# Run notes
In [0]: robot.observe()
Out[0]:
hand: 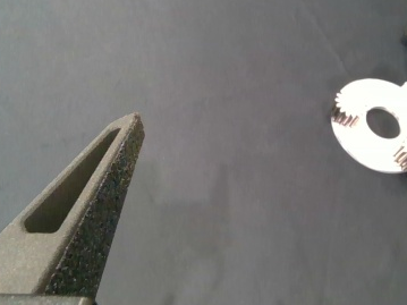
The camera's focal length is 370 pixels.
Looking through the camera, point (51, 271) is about 0.08 meters away.
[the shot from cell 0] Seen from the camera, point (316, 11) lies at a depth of 0.55 meters.
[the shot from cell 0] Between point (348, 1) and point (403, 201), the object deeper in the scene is point (348, 1).
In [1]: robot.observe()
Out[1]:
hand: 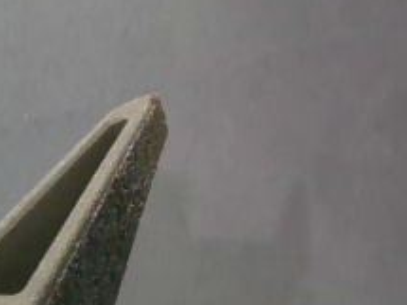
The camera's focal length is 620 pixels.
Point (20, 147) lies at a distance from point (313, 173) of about 0.19 meters.
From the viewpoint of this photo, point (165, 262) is 0.40 meters away.
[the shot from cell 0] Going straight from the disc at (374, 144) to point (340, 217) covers 0.11 meters.
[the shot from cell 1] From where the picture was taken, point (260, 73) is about 0.46 meters away.
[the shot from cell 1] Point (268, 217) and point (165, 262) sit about 0.07 meters from each other.
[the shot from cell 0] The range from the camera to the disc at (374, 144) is 0.44 meters.
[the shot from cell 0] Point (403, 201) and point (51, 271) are 0.43 meters apart.
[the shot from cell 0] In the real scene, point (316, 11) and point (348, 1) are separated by 0.07 meters, point to point.
